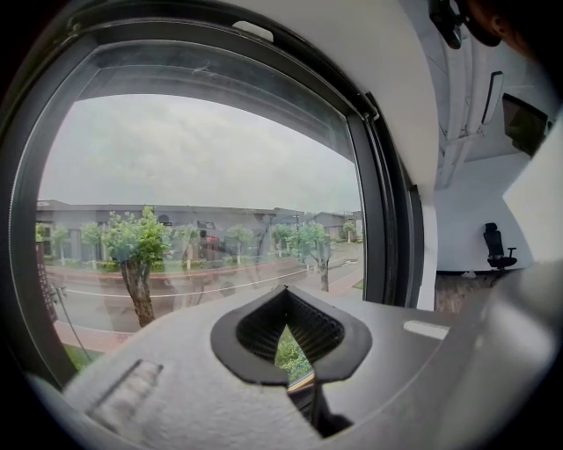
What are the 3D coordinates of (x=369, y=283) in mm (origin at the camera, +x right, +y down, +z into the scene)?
(259, 182, 333)

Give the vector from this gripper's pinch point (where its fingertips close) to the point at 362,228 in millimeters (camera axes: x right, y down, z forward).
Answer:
(230, -36, 250)

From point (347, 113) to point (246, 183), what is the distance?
463 millimetres

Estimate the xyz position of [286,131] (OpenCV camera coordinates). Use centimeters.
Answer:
(0.7, -18.8, 24.3)

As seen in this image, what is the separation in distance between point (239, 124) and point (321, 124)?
232 mm

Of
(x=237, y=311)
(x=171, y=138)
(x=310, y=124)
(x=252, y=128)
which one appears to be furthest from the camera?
(x=310, y=124)

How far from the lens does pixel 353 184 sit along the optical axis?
1.173ft

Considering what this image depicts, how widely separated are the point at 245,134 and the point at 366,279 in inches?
18.61

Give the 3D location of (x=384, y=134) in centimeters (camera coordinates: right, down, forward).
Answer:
(32.8, -28.2, 31.7)

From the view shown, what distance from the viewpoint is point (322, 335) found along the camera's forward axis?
0.064 meters

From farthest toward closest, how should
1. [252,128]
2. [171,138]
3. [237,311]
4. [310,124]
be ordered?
[310,124] > [252,128] > [171,138] > [237,311]

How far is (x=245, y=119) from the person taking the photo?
0.197 m

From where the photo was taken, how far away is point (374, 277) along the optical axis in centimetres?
32.5

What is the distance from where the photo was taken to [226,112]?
0.178 m

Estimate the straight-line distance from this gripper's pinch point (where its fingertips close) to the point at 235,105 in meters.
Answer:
0.292

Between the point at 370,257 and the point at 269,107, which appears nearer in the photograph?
the point at 269,107

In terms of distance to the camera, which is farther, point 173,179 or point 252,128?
point 252,128

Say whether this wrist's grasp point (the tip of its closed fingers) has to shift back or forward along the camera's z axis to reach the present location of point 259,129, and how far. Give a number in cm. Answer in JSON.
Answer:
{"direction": "forward", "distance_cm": 10.1}

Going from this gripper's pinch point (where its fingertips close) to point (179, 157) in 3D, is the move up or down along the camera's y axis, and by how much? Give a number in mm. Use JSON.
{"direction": "up", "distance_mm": 143}

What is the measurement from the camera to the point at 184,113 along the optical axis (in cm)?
14.3

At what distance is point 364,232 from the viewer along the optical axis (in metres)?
0.358

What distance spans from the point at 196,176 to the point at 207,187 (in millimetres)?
22

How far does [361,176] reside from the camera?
0.367 metres

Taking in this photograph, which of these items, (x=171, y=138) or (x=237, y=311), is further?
(x=171, y=138)

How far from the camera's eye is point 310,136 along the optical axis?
27.8 cm

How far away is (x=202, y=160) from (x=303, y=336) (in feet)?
0.761

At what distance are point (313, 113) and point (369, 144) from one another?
7.75 inches
